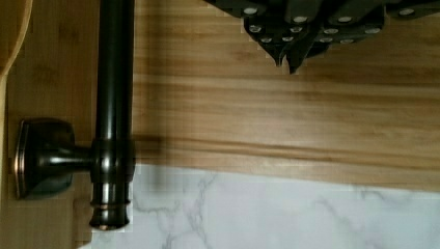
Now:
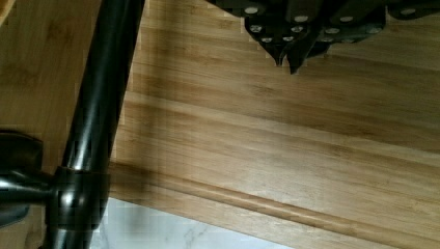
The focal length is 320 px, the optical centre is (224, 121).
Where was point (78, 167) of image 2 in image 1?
[109, 137]
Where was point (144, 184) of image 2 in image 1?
[160, 148]
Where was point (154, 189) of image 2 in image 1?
[168, 151]
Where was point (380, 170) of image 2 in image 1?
[345, 106]
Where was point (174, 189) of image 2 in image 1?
[184, 148]
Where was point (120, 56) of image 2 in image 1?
[124, 45]
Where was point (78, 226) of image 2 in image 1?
[118, 180]
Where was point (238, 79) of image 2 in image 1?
[222, 49]
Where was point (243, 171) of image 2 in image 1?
[237, 125]
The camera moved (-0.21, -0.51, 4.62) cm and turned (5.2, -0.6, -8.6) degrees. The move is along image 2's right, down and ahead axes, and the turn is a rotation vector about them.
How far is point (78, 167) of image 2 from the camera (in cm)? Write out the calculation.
In image 1: (109, 137)
Lens distortion: small
Without the rotation = (109, 137) rotated by (-5.2, 0.6, 8.6) degrees = (109, 149)
Disparity in x = 109 - 78 = 31 px
Pixels from centre = 109 - 224 = -115 px
Depth = (focal length * move right - pixels from centre * move ahead) / disparity = (320 * (-0.21) - (-115) * 4.62) / 31 = (-67.2 - (-531.3)) / 31 = 464.1 / 31 = 15.0 cm
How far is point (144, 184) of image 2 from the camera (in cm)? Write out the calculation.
In image 1: (160, 148)
Lens distortion: small
Without the rotation = (160, 148) rotated by (-5.2, 0.6, 8.6) degrees = (157, 168)
Disparity in y = 168 - 184 = -16 px
Pixels from centre = 168 - 121 = 47 px
Depth = (focal length * move down - pixels from centre * move ahead) / disparity = (320 * (-0.51) - 47 * 4.62) / (-16) = (-163.2 - 217.14) / (-16) = -380.34 / (-16) = 23.8 cm
